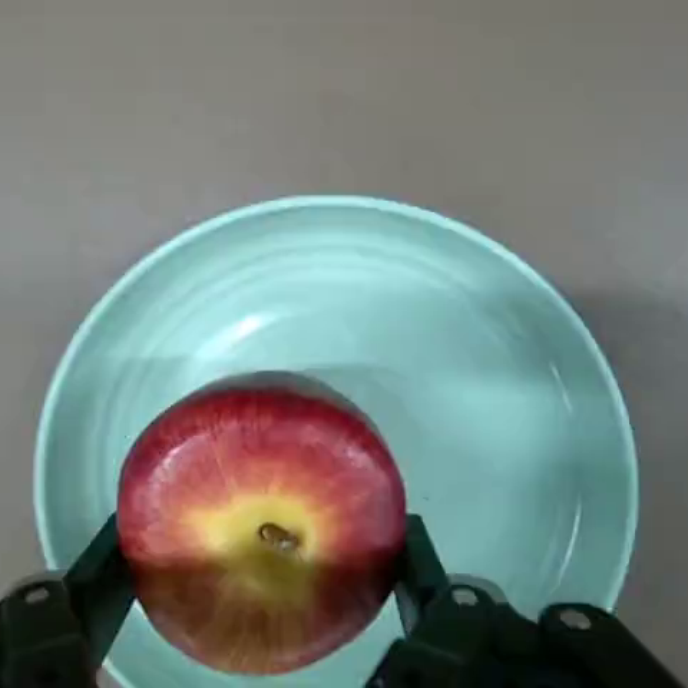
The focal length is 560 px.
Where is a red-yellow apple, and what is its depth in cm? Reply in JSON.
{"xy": [263, 495], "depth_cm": 11.6}
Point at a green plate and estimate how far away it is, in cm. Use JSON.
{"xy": [384, 300], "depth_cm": 19.0}
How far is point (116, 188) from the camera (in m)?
0.206
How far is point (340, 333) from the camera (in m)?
0.193
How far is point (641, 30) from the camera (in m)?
0.187
